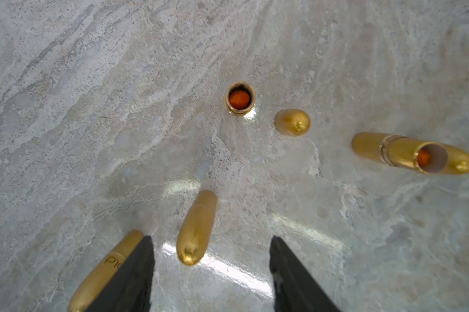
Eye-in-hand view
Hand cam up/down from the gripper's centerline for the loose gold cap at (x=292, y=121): Up.
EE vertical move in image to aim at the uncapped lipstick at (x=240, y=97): Up.
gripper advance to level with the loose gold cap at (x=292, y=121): 2.6 in.
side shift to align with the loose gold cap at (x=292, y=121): Right by 1.9 in.
